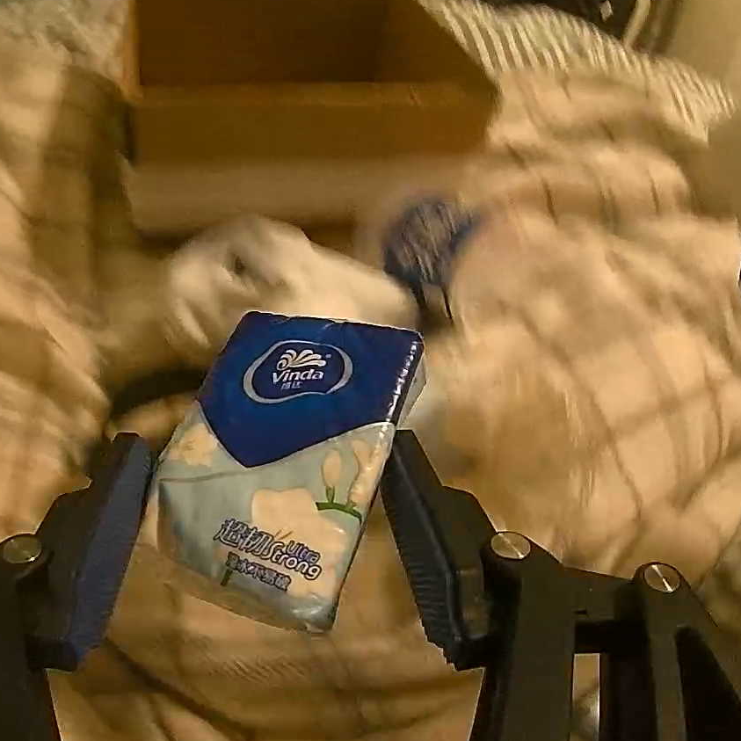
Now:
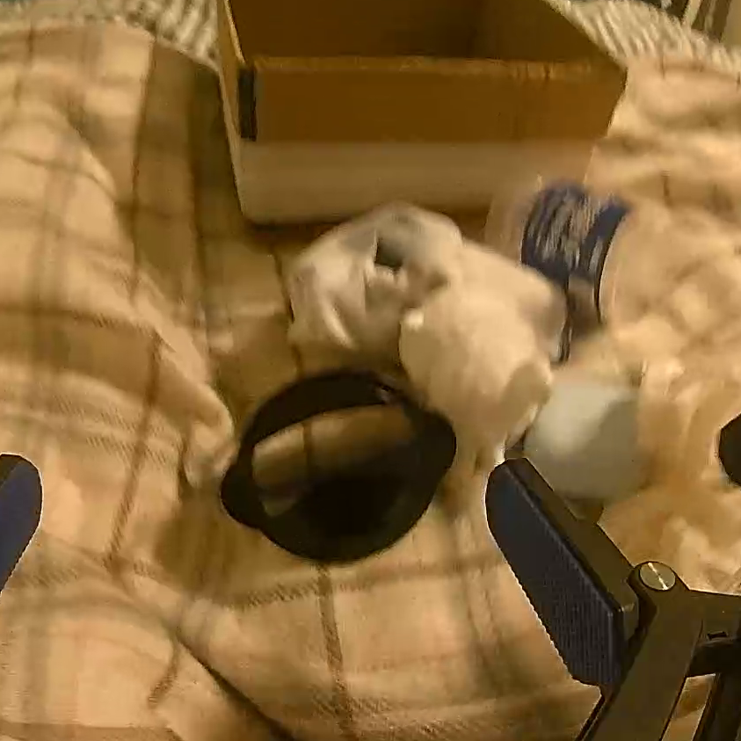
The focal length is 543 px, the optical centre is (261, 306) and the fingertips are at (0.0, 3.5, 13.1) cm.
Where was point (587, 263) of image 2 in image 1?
[438, 270]
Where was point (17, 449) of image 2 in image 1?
out of view
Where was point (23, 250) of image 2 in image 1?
out of view
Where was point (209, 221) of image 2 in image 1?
[107, 230]
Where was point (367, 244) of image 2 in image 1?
[222, 256]
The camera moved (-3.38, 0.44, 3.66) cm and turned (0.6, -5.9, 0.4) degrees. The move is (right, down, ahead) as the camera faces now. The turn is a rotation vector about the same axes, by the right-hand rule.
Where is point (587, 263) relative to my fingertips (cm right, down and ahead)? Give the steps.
In image 1: (438, 270)
Lens distortion: too large to triangulate
Estimated depth ≈ 21.3 cm
Right of the camera ≈ 14.8 cm
Down from the camera ≈ -2.0 cm
From the fingertips = (right, down, depth) - fingertips = (14.8, -2.0, 21.3) - (0.0, 3.5, 13.1) = (14.8, -5.5, 8.2) cm
Would closing now pinch that exact spot? no
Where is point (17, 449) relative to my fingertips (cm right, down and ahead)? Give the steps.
In image 1: out of view, so can't triangulate
Estimated depth ≈ 19.2 cm
Right of the camera ≈ -9.6 cm
Down from the camera ≈ 5.6 cm
From the fingertips = (right, down, depth) - fingertips = (-9.6, 5.6, 19.2) - (0.0, 3.5, 13.1) = (-9.6, 2.1, 6.1) cm
Would closing now pinch that exact spot? no
